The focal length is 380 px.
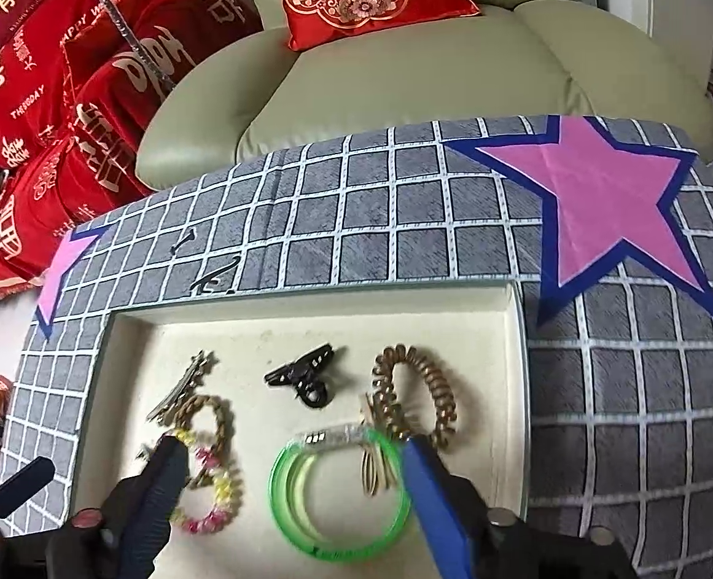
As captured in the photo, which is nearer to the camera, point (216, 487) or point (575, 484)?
point (575, 484)

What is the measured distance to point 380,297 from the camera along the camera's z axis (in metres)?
0.21

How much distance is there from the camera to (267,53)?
2.203 ft

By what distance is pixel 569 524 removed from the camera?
0.471 feet

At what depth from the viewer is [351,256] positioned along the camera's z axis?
25.5 cm

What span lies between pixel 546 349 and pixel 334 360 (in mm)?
125

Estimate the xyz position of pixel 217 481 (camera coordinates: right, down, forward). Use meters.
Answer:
(-0.080, 0.112, 0.190)

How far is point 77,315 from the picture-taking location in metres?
0.32

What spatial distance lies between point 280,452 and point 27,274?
1.57 metres

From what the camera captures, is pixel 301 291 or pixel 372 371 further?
pixel 301 291

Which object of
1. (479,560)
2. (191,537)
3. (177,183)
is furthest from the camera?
(177,183)

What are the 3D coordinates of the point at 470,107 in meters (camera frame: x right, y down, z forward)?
(0.150, -0.232, 0.426)

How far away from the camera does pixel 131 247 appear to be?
1.138 ft

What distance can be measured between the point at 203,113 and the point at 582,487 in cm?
69.2

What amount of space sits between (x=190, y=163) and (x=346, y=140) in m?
0.36

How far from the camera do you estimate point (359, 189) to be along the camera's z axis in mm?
283

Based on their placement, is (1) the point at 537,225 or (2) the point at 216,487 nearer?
(2) the point at 216,487

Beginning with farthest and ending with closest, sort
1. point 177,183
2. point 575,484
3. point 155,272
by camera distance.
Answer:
1. point 177,183
2. point 155,272
3. point 575,484

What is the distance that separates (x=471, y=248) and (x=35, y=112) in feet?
5.85

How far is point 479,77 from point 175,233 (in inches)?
17.57

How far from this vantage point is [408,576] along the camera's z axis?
15.1 centimetres

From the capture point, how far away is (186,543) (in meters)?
0.18

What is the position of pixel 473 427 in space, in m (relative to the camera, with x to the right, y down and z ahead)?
(0.063, 0.069, 0.183)
